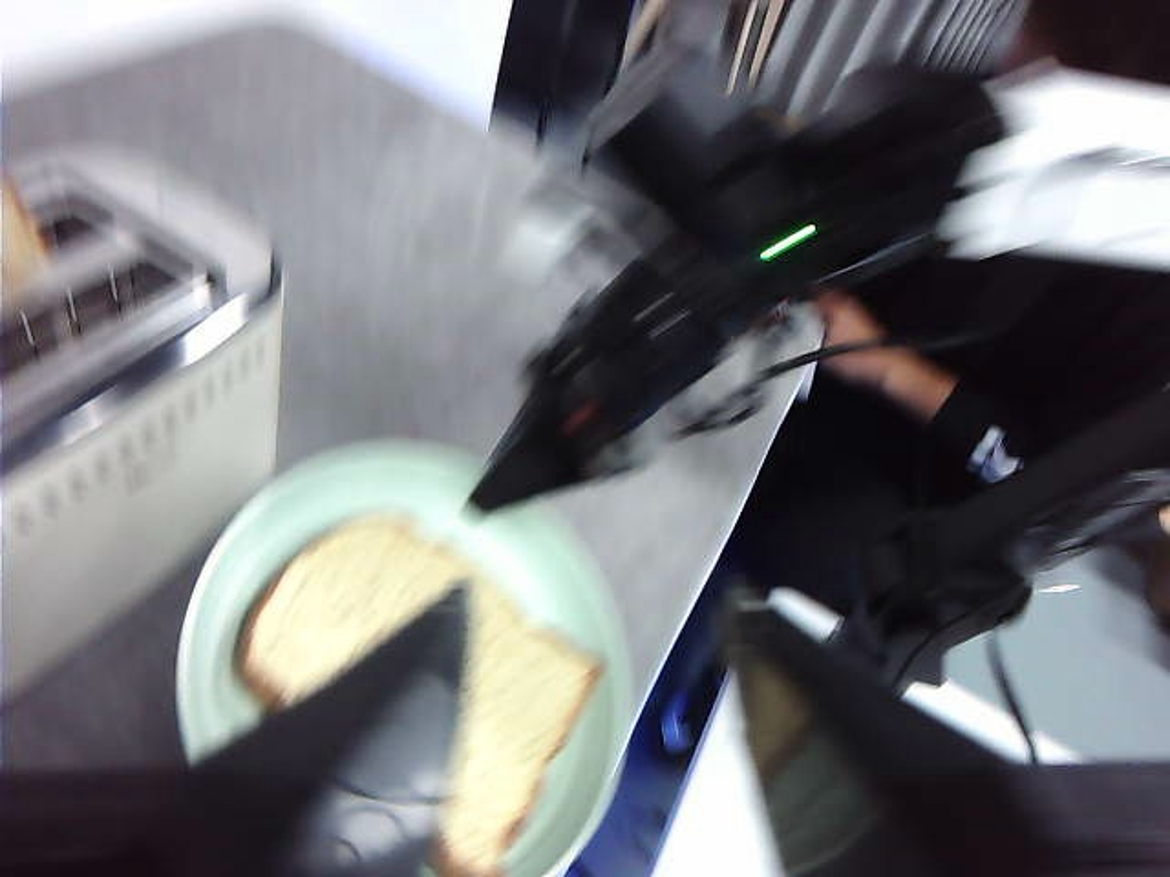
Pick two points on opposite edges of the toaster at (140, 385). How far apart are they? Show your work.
Physical size ≈ 25.5 cm
Endpoints: (140, 159), (140, 598)
Size in the image = 598 - 159 = 439 px
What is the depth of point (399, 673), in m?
0.098
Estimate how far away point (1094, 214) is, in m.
0.323
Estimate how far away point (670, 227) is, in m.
0.317
